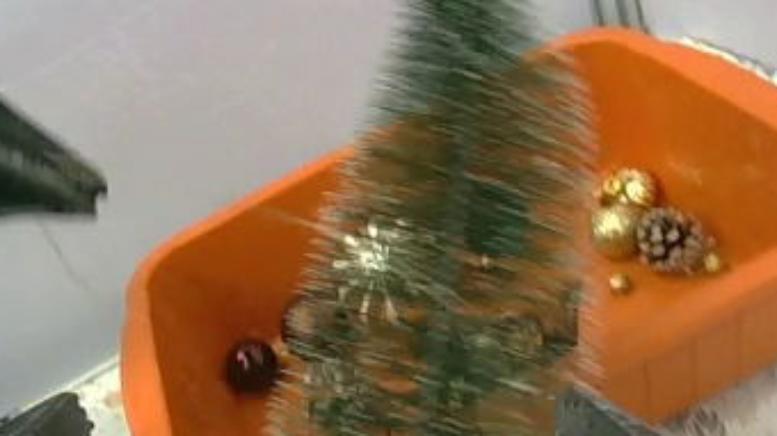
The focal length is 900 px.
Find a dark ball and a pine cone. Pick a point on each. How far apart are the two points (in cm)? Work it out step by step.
Dark ball: pixel (254, 368), depth ≈ 60.3 cm
Pine cone: pixel (675, 243), depth ≈ 53.4 cm
Offset across the image ≈ 26.9 cm
Depth offset = 60.3 - 53.4 = 6.9 cm
Total distance = √(offset across the image² + depth offset²) = √(26.9² + 6.9²) = 27.8 cm
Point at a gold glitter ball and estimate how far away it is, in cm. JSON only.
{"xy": [615, 222], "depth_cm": 56.8}
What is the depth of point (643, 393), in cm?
44.1
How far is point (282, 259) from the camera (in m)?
0.624
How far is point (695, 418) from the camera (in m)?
0.480
